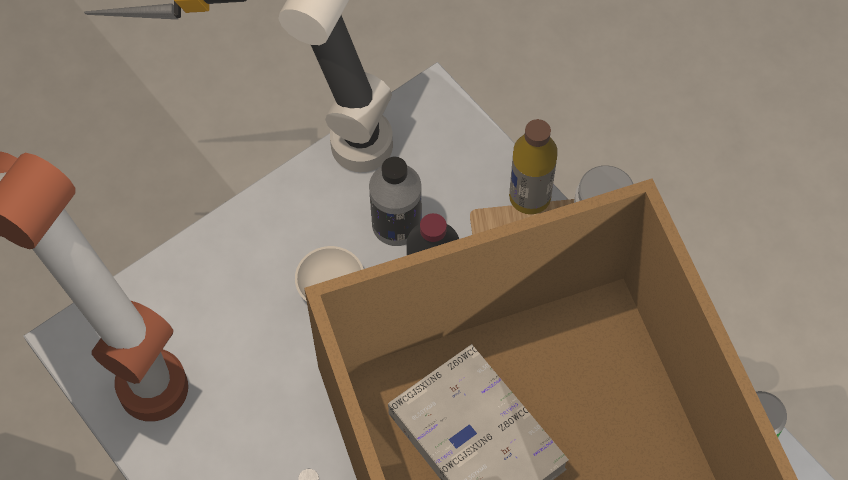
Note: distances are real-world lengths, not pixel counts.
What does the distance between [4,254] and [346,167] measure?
1161 mm

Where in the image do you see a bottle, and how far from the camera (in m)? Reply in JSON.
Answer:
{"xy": [395, 201], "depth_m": 1.770}

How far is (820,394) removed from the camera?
105.95 inches

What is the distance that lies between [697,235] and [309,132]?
2.548ft

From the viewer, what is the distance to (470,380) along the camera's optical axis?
1.736 metres

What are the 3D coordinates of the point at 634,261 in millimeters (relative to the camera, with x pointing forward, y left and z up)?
(1765, -247, -25)

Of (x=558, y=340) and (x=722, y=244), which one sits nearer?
(x=558, y=340)

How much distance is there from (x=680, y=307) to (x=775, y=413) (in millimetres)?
152

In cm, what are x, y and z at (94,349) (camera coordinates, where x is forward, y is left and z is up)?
(162.5, 35.7, -11.9)

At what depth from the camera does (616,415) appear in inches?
68.99

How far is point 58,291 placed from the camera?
109.97 inches

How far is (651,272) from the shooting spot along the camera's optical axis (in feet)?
5.617

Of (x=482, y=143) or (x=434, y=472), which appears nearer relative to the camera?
(x=434, y=472)

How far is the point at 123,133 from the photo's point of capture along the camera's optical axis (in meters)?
2.950

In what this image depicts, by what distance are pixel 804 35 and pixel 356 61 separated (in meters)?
1.559

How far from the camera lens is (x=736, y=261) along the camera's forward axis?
9.232 ft

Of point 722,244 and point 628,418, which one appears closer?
point 628,418

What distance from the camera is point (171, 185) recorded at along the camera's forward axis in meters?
2.896
